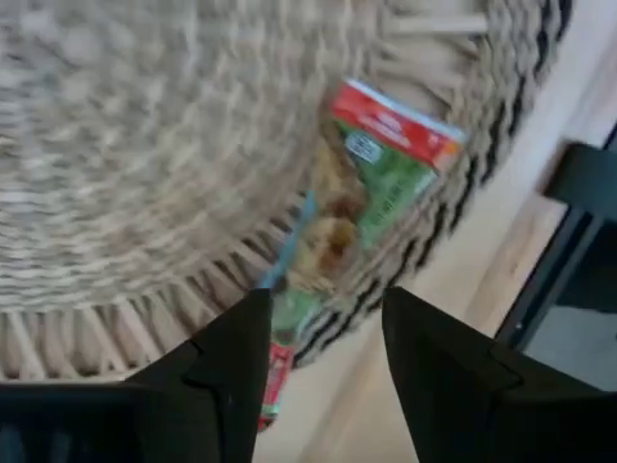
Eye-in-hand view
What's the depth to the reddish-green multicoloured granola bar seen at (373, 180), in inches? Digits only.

6.0

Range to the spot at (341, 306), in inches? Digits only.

7.8

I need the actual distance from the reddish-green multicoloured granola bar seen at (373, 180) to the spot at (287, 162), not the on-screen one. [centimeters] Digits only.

3.4

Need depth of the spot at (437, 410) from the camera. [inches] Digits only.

3.0

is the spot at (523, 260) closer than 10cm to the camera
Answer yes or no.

no

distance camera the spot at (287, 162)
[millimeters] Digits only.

163

